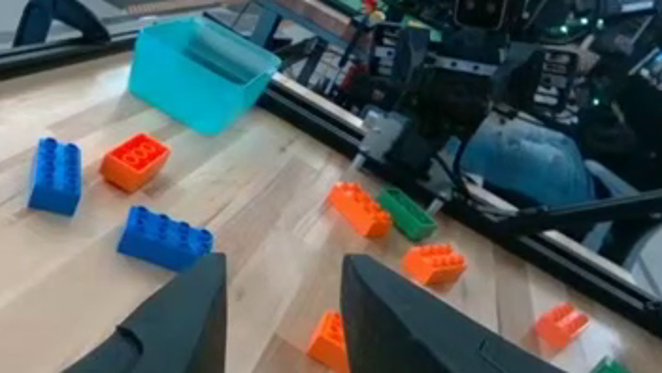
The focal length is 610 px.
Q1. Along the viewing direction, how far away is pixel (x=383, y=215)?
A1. 62 cm.

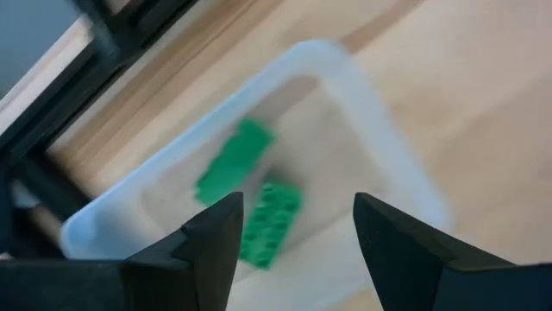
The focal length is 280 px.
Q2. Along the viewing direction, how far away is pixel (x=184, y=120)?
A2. 20 cm.

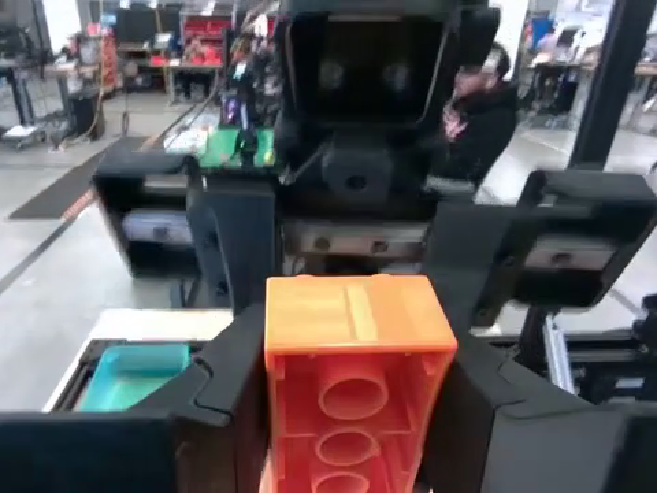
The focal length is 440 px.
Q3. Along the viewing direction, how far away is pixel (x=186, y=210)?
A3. 16 cm.

